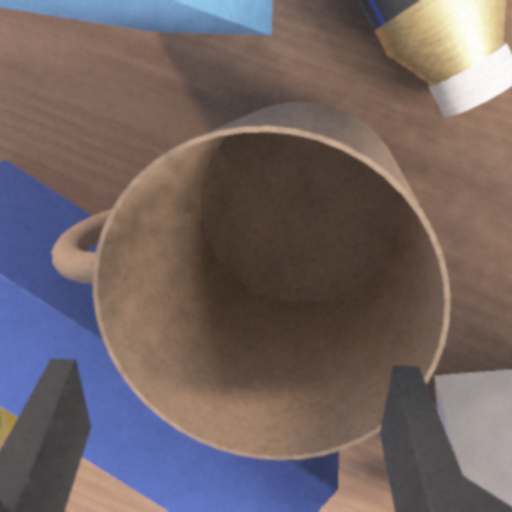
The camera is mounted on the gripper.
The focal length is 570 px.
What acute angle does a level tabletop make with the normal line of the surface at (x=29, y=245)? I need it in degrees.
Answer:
0
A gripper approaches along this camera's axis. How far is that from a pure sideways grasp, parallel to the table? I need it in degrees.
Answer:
70
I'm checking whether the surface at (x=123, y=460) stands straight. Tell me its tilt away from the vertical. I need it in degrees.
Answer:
90
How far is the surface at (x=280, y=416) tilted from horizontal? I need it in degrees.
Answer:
90
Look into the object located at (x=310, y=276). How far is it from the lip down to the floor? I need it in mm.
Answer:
114
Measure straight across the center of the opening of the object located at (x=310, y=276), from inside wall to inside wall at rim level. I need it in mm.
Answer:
95
